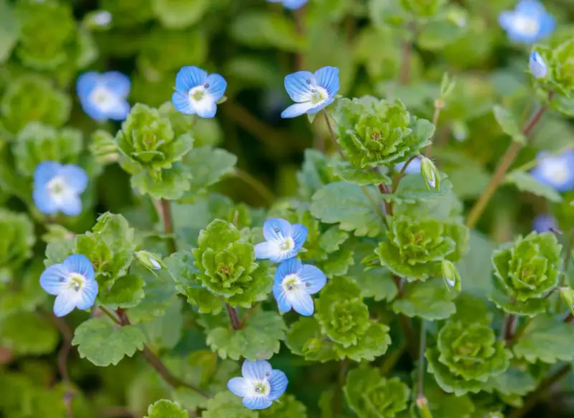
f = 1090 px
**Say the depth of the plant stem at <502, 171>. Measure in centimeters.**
Around 23.5 cm.

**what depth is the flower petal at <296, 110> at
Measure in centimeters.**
Around 18.6 cm.

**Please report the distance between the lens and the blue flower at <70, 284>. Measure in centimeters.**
Around 18.2 cm.

